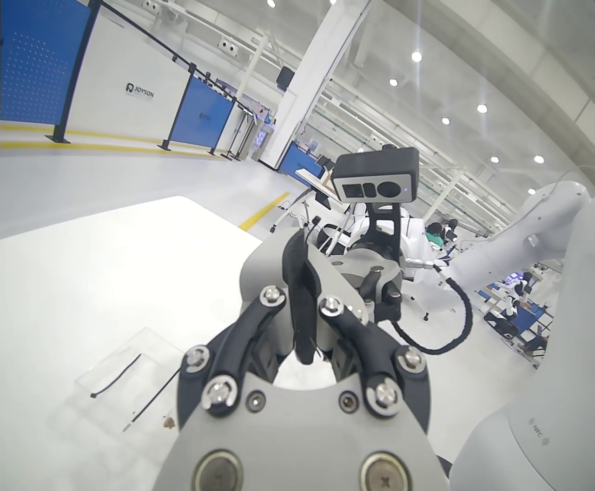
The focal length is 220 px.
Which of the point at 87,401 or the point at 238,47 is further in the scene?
the point at 238,47

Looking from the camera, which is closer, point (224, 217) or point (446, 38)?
point (224, 217)

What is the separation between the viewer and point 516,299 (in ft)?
12.730

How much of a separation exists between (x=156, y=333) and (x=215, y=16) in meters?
6.343

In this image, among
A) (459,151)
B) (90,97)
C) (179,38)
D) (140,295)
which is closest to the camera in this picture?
(140,295)

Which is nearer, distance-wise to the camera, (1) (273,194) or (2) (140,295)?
(2) (140,295)

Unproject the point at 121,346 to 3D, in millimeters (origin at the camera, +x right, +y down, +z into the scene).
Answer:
(-236, 131, 277)

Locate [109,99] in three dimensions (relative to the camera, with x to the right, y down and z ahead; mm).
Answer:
(-1814, -1380, 1956)

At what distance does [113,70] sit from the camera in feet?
5.972

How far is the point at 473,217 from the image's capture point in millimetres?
5157

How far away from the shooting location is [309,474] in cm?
4.5

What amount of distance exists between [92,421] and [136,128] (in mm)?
3128

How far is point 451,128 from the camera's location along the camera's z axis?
4.635 meters

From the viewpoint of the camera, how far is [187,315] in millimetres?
372

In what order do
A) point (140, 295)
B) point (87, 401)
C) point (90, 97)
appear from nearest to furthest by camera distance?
point (87, 401) → point (140, 295) → point (90, 97)

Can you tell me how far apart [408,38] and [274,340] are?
5431 mm

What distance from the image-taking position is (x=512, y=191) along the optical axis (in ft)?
15.748

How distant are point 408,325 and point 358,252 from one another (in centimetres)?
275.9

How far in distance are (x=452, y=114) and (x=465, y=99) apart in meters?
0.444

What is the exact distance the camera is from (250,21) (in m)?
4.190

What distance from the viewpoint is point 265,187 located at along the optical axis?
398.0cm

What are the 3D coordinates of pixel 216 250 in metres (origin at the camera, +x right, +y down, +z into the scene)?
(-0.224, 0.013, 0.584)

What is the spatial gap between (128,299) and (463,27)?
186.25 inches
